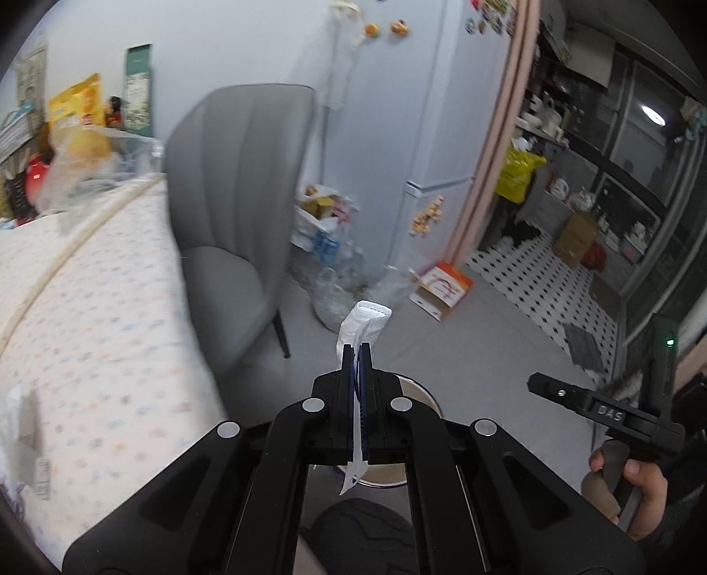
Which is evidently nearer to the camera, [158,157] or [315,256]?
[158,157]

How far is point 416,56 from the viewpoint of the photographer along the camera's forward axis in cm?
59.7

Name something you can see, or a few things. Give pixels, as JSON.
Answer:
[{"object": "white wrapper", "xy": [363, 325]}]

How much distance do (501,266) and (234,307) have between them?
1633 millimetres

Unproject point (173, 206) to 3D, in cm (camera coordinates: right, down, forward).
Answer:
(-51.5, -22.0, 63.3)

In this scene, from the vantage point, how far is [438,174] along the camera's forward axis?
0.858 meters

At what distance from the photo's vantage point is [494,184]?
1039mm

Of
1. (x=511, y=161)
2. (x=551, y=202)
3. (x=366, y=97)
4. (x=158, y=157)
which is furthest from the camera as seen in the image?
(x=551, y=202)

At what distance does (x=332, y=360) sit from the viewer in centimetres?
100.3

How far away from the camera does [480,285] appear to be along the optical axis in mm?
1432

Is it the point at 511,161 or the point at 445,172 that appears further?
the point at 511,161

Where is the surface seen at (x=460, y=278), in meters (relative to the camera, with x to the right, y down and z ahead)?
(0.532, -0.024, 1.282)

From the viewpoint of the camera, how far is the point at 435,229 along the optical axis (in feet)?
3.596

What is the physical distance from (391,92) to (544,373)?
1.379m

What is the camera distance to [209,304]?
0.573 m

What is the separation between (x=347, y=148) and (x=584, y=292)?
2.076 metres

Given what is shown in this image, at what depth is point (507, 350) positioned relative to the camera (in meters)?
1.123

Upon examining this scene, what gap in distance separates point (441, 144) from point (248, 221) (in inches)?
24.93
